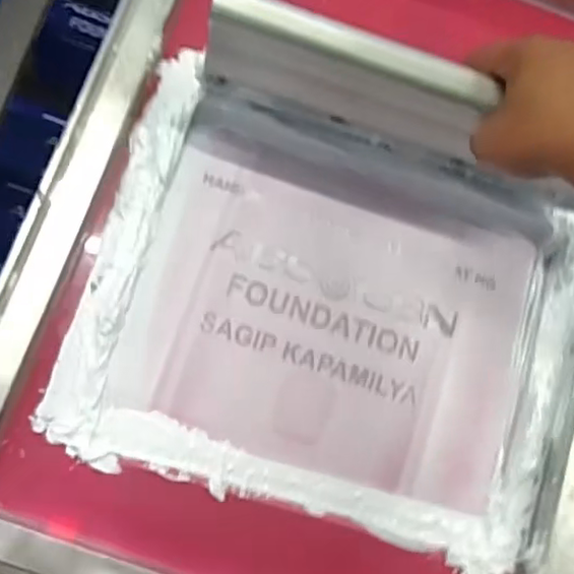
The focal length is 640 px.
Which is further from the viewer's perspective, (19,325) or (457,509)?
(457,509)

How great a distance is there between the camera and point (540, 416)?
0.524 meters

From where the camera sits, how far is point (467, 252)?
0.546 m

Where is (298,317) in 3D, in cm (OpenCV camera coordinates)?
(0.8, 2.4, 50.8)

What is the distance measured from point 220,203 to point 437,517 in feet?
0.966

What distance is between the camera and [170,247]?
1.642 ft

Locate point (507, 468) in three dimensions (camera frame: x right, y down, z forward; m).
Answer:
(0.171, 0.142, 0.510)

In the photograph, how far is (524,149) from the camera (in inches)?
15.29

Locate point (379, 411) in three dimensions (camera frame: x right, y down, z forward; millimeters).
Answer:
(72, 98, 506)

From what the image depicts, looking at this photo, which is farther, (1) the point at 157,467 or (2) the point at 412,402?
(2) the point at 412,402

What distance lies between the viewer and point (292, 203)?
530 millimetres

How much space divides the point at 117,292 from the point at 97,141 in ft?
0.377

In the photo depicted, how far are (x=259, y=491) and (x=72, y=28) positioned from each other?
0.425m

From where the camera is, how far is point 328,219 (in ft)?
1.749

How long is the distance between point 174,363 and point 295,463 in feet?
0.396

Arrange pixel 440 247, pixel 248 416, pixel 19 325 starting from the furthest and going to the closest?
pixel 440 247
pixel 248 416
pixel 19 325

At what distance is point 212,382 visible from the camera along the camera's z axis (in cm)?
48.6

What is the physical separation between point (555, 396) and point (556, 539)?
10.9 centimetres

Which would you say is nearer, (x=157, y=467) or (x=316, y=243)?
(x=157, y=467)

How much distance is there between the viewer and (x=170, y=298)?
19.27 inches

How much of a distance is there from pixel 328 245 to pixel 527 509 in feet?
0.845

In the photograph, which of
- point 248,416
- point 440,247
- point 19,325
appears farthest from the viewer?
point 440,247

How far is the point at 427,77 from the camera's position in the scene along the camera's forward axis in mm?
423
